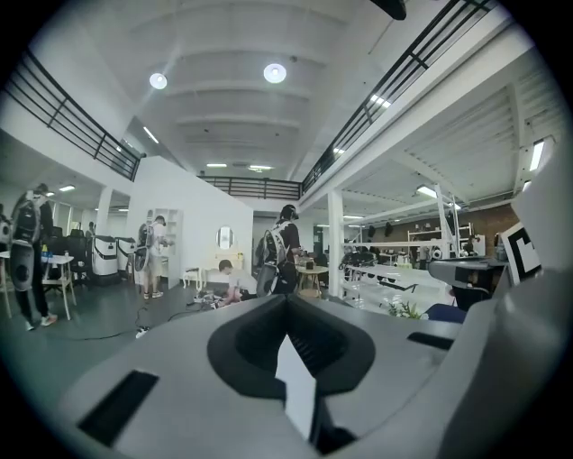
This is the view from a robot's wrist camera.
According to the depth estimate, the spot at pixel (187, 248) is 3.10 metres from the camera.
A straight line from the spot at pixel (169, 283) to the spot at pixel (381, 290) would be 4.58 metres long.
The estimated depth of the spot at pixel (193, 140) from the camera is 5.37 metres.
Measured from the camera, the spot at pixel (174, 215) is 2.98 metres away.
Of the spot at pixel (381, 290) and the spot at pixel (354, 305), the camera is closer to the spot at pixel (381, 290).
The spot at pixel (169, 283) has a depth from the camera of 2.59 metres.
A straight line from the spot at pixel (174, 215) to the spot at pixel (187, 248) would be 0.93 metres long.
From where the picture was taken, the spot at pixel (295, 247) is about 1.72 metres away.
